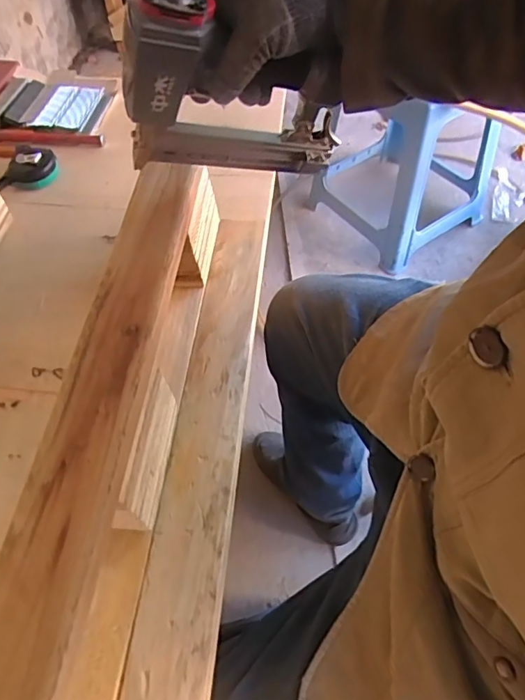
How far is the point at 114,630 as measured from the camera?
1.323 ft

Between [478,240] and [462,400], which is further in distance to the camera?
[478,240]

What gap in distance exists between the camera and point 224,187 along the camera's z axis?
0.680 metres

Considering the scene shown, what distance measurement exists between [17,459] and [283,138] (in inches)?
16.35

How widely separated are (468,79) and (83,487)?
0.427m

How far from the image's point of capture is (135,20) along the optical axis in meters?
0.338

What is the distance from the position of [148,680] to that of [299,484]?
569mm

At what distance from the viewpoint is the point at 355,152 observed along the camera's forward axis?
4.707 feet

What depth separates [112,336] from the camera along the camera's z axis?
1.383 ft

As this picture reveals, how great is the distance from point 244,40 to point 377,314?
36.3 centimetres

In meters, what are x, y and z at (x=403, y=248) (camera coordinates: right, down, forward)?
(0.358, -0.260, 1.282)

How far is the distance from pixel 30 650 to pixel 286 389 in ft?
1.798

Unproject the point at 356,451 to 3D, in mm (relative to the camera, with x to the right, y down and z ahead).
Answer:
(156, 169, 868)

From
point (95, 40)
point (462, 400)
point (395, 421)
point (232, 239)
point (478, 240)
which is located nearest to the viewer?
point (462, 400)

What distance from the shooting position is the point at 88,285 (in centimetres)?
62.0

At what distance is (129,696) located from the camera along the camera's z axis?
381mm

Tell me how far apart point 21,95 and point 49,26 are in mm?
1038

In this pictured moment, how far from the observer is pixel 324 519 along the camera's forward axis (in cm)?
94.1

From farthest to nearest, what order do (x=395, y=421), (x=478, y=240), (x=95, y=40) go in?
(x=95, y=40)
(x=478, y=240)
(x=395, y=421)

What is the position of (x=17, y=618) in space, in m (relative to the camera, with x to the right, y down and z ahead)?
(-0.147, 0.160, 0.314)

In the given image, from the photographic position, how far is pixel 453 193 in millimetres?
1492

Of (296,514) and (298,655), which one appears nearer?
(298,655)

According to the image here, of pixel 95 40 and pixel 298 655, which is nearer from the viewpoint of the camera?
pixel 298 655
